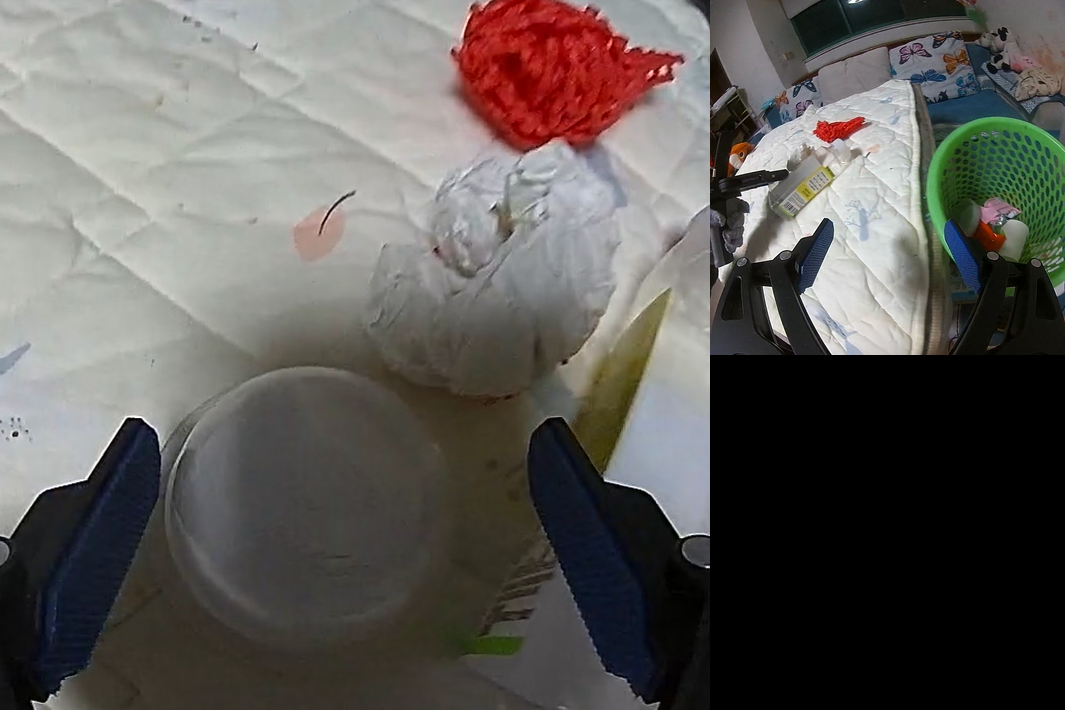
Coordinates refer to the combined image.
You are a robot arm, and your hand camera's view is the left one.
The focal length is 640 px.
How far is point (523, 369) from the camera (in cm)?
13.3
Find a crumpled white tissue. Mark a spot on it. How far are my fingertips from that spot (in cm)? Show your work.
Where the fingertips would meet: pixel (338, 430), depth ≈ 13.1 cm
Crumpled white tissue: pixel (497, 274), depth ≈ 12.8 cm
Ahead = object depth − fingertip depth = 12.8 − 13.1 = -0.3 cm
Right of the fingertips ≈ 3.3 cm
Down from the fingertips ≈ -3.3 cm
Distance = √(ahead² + right² + down²) = √((-0.3)² + 3.3² + (-3.3)²) = 4.7 cm
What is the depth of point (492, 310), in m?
0.127
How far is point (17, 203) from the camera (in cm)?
16.2
